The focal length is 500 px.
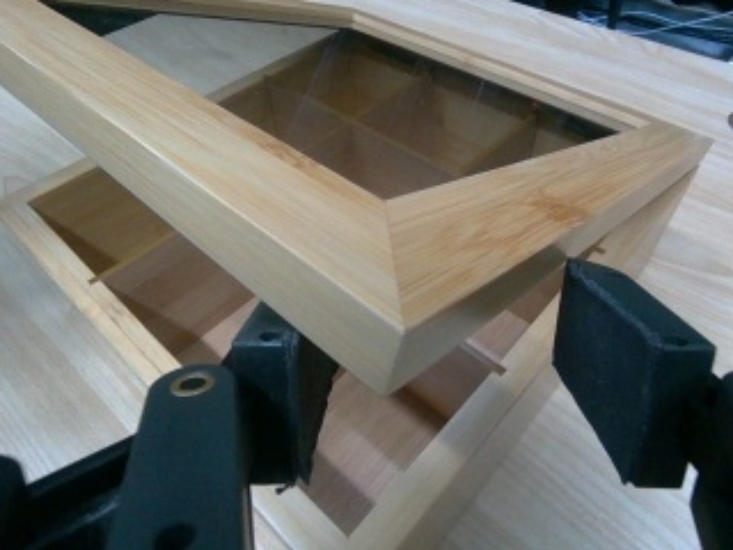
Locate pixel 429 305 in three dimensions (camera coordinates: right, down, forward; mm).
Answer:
(9, 4, 70)

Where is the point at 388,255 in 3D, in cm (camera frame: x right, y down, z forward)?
(0.3, -0.3, 7.7)

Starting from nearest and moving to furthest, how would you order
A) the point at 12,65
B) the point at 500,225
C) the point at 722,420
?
the point at 722,420 → the point at 500,225 → the point at 12,65

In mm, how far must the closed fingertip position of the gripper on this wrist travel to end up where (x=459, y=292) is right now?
38

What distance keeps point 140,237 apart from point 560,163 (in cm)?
22.6

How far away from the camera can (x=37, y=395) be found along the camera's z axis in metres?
0.252

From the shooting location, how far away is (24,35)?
0.146 m

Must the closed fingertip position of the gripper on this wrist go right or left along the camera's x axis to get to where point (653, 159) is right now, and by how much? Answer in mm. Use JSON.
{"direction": "right", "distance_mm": 91}

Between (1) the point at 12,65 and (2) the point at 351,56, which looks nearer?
(1) the point at 12,65

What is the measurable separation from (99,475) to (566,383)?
0.078 metres

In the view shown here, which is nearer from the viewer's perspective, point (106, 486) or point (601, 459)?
point (106, 486)

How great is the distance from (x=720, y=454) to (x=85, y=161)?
0.274 m

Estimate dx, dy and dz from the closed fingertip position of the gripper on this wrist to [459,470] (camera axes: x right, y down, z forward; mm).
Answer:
(10, 49, 28)

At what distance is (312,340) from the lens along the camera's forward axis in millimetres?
79

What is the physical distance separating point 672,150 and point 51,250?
0.254 m

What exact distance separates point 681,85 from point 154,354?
440 millimetres

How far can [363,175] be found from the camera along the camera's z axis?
27.2 centimetres

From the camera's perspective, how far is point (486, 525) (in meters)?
0.196

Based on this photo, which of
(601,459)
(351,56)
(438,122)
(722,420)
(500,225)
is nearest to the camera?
(722,420)

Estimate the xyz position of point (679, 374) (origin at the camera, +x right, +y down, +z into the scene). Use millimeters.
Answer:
(45, 14, 68)

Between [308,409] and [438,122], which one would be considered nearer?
[308,409]

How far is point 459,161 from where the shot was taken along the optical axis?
0.307 metres

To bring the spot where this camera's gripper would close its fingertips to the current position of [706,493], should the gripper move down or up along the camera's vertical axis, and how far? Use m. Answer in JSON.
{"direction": "down", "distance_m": 0.024}

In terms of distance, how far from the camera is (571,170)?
0.151 metres

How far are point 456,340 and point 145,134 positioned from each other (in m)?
0.069

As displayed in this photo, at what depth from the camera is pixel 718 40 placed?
163.8 centimetres

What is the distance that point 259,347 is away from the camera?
2.82 inches
